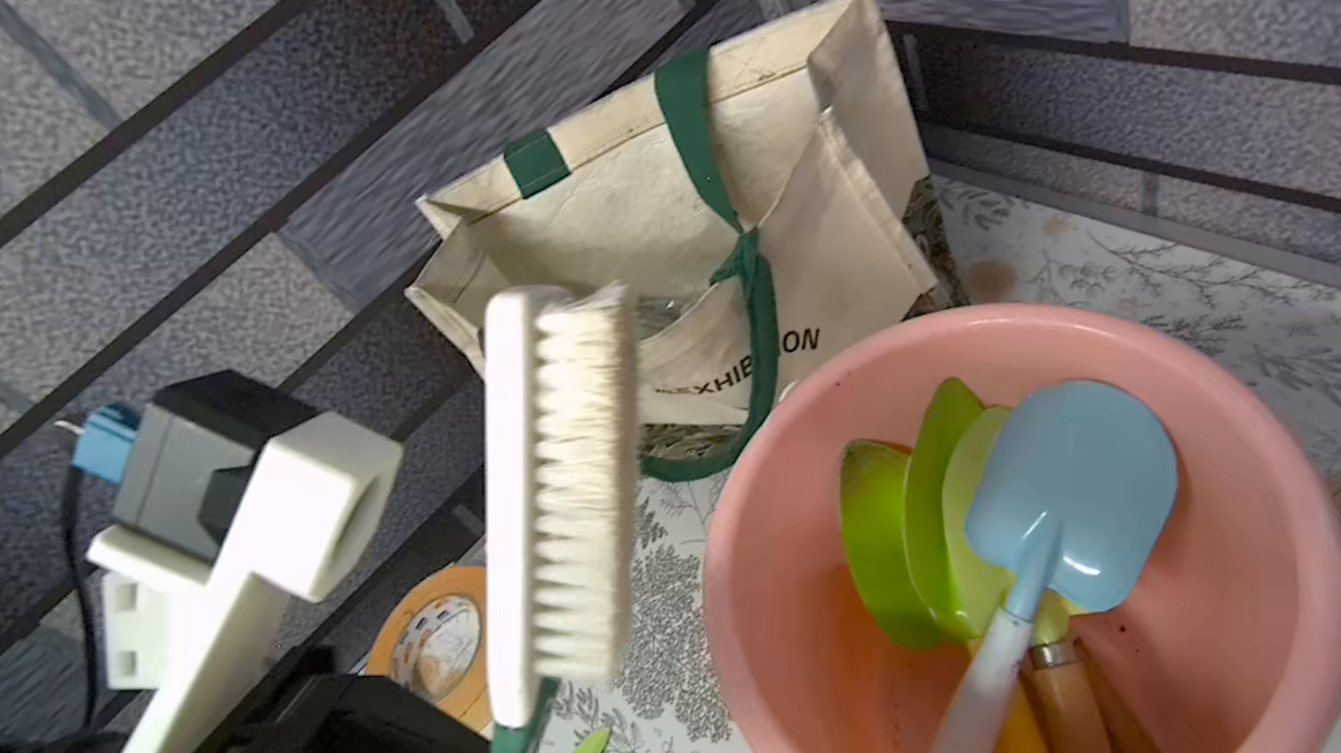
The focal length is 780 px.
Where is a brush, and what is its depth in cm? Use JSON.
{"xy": [561, 501], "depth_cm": 16.4}
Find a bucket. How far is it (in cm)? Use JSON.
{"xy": [1240, 594], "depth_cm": 29.1}
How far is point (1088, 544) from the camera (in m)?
0.327
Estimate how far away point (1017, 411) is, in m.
0.341
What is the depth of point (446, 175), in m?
0.574
